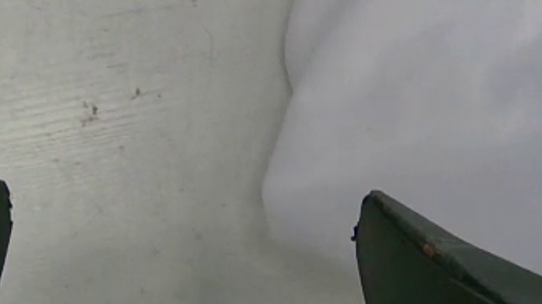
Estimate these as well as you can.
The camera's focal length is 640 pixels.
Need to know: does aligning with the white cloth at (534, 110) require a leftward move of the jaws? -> no
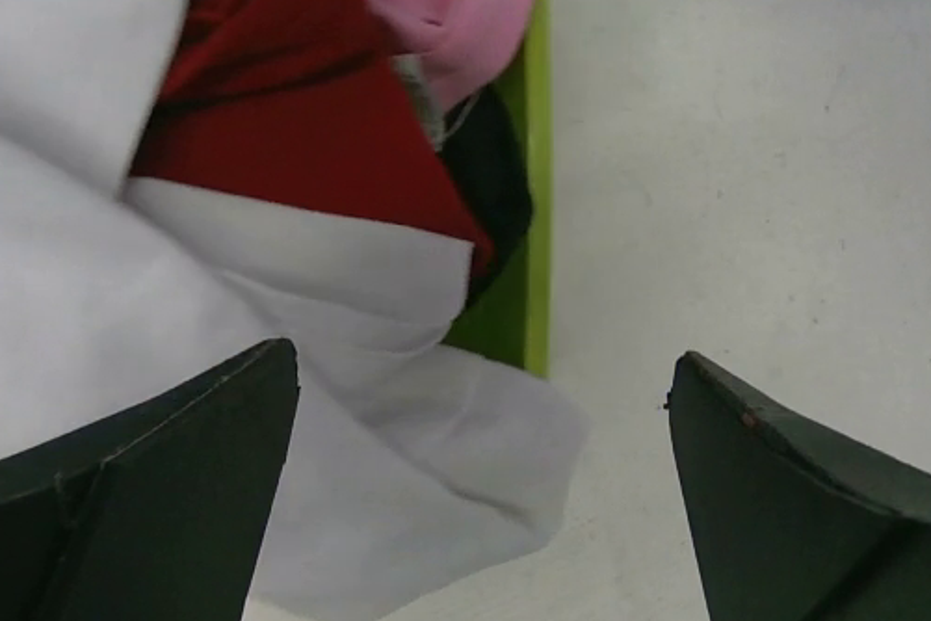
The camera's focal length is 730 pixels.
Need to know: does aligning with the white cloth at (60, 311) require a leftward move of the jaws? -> yes
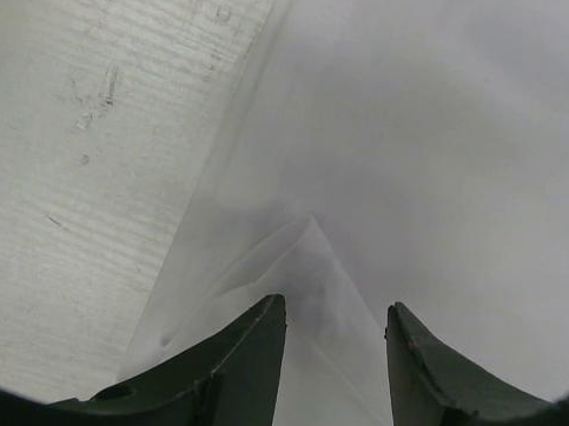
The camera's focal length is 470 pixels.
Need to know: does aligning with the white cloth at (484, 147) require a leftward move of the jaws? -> no
